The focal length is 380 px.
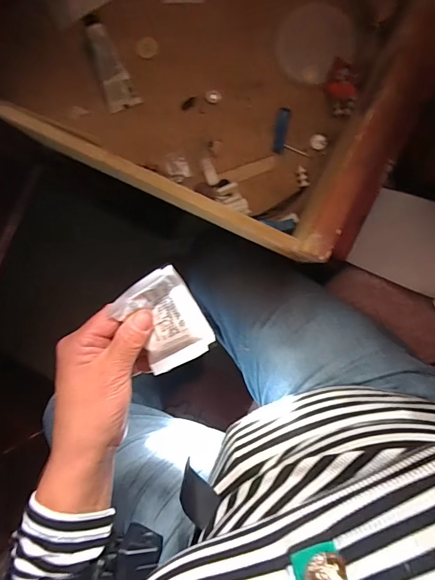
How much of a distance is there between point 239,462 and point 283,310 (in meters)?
0.183

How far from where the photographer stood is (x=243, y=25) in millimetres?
436

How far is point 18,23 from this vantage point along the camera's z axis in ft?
1.224

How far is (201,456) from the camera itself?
503 mm

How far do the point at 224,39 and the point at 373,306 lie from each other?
370mm

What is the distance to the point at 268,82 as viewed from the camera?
43.6 cm

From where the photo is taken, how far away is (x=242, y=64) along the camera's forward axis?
1.441 feet

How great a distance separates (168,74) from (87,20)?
100 mm

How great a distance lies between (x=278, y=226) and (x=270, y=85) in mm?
161

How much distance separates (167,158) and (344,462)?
1.148 ft

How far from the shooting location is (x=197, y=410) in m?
0.994

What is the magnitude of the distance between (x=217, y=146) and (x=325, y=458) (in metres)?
0.344

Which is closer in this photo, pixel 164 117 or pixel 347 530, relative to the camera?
pixel 347 530

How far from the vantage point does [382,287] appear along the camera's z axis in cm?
48.6

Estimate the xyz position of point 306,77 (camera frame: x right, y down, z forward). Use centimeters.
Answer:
(10.0, -24.0, 42.9)

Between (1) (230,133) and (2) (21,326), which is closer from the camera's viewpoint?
(1) (230,133)

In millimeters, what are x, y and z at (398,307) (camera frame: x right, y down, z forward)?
(228, 22, 480)

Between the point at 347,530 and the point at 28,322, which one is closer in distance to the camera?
the point at 347,530

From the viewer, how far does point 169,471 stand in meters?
0.479

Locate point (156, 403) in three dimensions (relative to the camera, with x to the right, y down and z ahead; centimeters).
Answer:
(-11.0, 20.4, 68.2)

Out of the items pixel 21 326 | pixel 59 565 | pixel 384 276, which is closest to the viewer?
pixel 59 565

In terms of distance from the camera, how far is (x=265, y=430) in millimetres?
350

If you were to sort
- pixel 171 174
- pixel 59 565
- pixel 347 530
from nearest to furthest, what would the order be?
pixel 347 530 < pixel 59 565 < pixel 171 174
